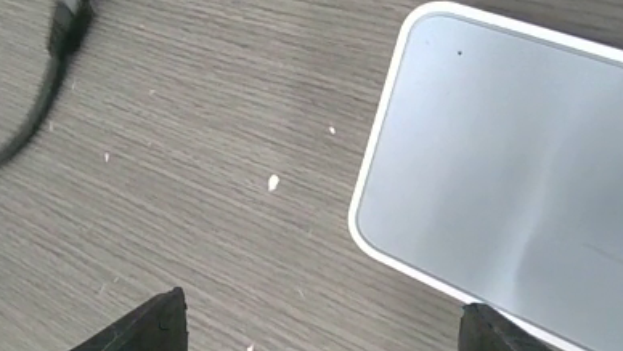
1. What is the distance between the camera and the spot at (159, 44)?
Its depth is about 25.3 cm.
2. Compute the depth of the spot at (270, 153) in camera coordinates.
23.2 cm or so.
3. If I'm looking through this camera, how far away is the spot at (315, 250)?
22.7 cm from the camera.
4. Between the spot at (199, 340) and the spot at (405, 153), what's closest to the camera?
Pretty sure it's the spot at (405, 153).
